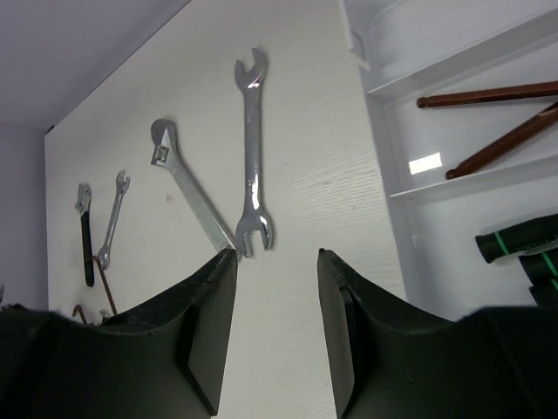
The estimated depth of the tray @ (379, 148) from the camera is 252mm.
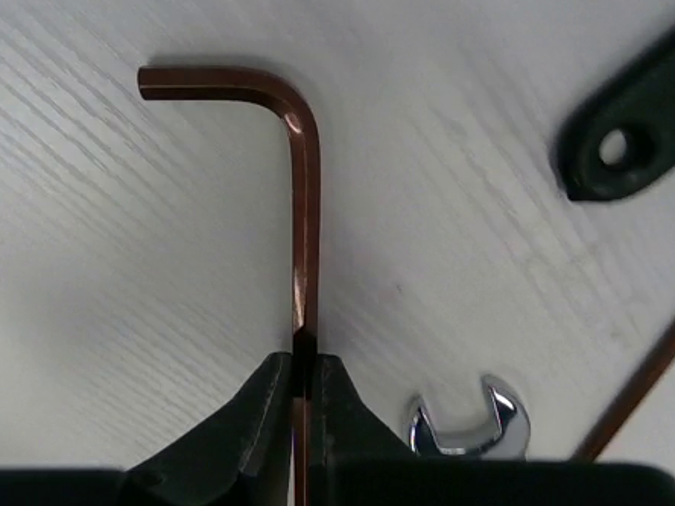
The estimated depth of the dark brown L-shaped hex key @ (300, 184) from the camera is 128mm.
